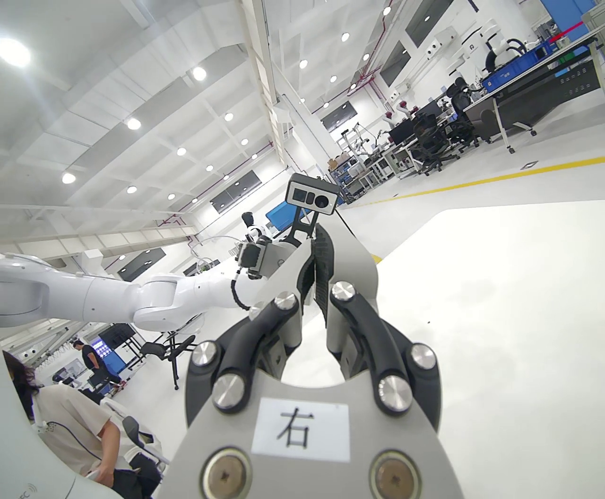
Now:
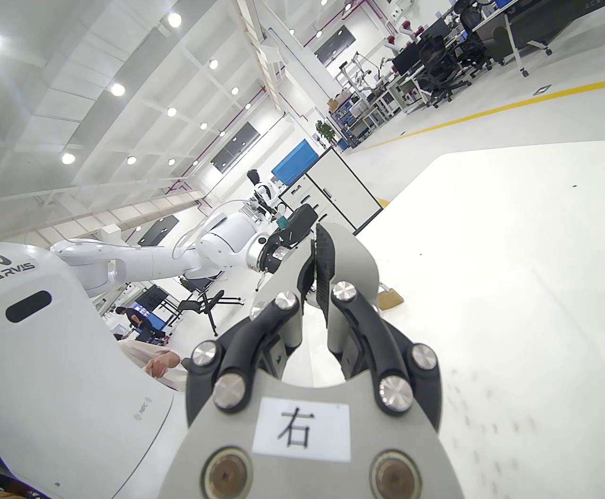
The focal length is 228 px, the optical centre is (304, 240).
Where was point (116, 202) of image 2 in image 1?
[106, 228]
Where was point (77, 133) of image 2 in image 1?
[84, 156]
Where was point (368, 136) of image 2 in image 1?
[363, 195]
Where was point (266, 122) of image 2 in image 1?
[269, 172]
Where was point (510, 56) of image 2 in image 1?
[497, 136]
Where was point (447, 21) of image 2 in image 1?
[439, 105]
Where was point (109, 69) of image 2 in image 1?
[129, 104]
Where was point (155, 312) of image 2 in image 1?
[117, 350]
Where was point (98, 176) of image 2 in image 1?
[95, 199]
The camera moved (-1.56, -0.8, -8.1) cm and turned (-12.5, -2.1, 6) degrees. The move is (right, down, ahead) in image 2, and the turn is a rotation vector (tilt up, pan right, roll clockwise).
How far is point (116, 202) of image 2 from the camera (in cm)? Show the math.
In image 1: (106, 228)
Lens distortion: too large to triangulate
Depth by eye ≈ 495.4 cm
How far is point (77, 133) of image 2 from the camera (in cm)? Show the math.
In image 1: (84, 156)
Lens distortion: too large to triangulate
Depth by eye ≈ 308.7 cm
